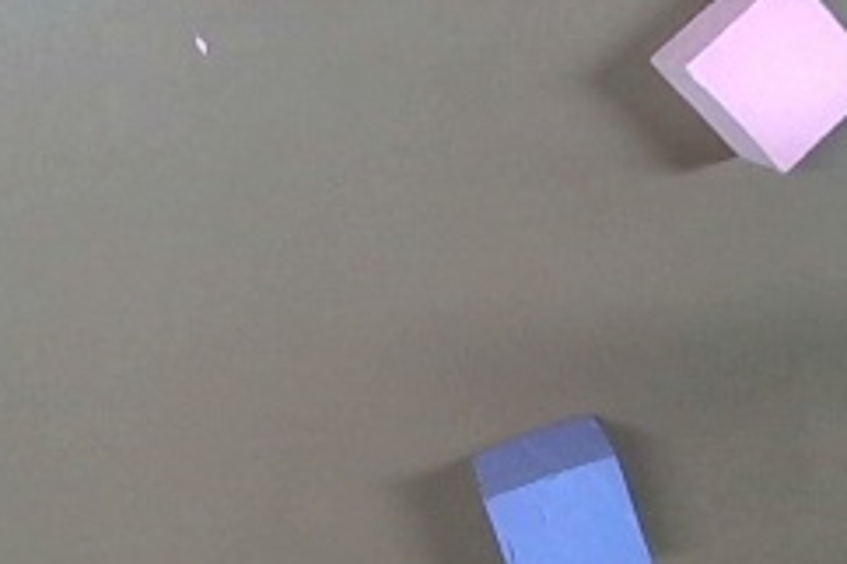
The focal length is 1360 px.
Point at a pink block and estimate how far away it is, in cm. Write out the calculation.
Location: (761, 64)
Opposite edges: (712, 122), (827, 14)
Size in pixels = sqrt((827 - 712)**2 + (122 - 14)**2) = 158 px
Actual size ~ 6.4 cm
Distance = focal length * actual size / size in pixels = 1360 * 6.4 / 158 = 55.1 cm
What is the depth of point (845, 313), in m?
0.640
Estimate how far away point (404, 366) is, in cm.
64.2
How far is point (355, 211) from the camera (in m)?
0.632
